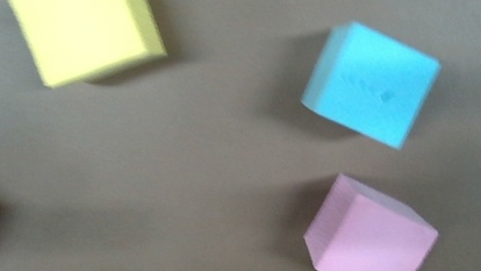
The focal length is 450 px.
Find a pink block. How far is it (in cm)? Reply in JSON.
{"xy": [368, 240], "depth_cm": 30.1}
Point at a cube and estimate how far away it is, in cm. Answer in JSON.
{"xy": [84, 15], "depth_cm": 26.1}
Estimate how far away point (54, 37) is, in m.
0.264
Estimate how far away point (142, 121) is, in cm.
33.5
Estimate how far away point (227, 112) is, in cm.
33.7
